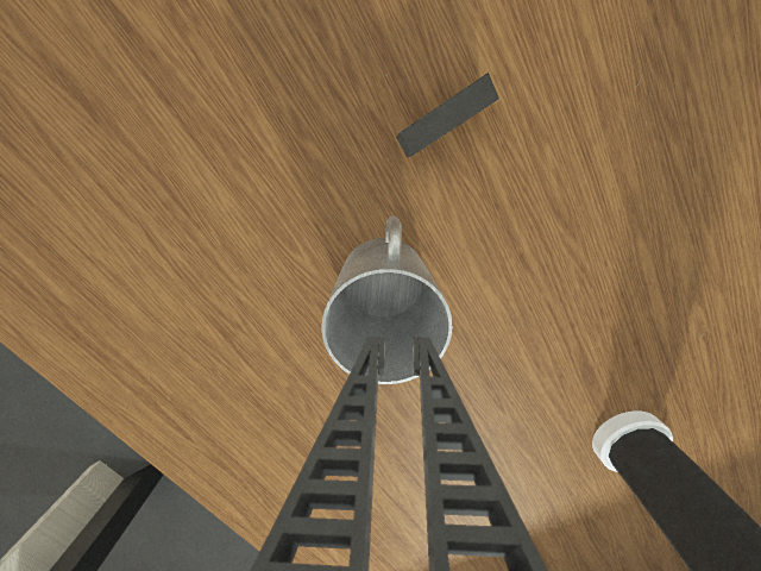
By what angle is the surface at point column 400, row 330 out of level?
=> 88 deg
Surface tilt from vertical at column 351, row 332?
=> 1 deg
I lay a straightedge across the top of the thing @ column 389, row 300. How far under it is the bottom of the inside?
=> 4.2 inches
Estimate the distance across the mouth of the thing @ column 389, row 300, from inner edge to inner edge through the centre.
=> 3.5 inches
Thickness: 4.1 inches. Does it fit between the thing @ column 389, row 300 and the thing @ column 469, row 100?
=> No
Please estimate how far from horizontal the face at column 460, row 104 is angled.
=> 0 deg
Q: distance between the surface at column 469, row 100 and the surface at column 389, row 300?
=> 7.6 inches
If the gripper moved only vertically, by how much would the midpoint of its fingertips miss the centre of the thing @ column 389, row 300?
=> 1.6 inches
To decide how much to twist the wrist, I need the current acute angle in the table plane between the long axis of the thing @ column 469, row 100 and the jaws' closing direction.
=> 30 deg
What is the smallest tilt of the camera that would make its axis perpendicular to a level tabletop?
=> 21 deg
